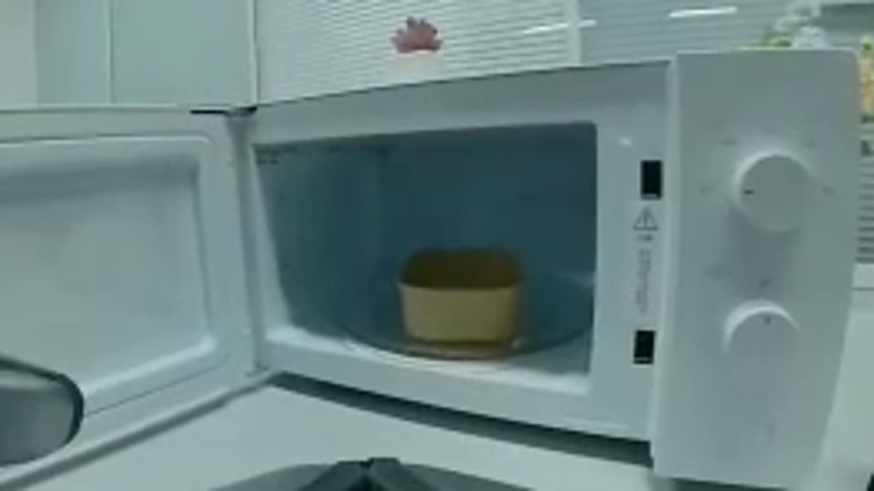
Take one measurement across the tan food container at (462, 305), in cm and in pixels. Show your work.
True size ≈ 9.7 cm
Opposite edges: (401, 300), (522, 300)
Size in pixels = 522 − 401 = 121 px
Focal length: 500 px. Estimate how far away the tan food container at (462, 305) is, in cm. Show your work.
Distance = focal length × true size ÷ size in pixels = 500 × 9.7 ÷ 121 = 40.1 cm
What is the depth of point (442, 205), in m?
0.616
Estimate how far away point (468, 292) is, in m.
0.387
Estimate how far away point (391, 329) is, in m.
0.444
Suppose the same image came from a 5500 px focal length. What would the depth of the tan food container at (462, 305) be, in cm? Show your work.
Distance = focal length × true size ÷ size in pixels = 5500 × 9.7 ÷ 121 = 440.9 cm
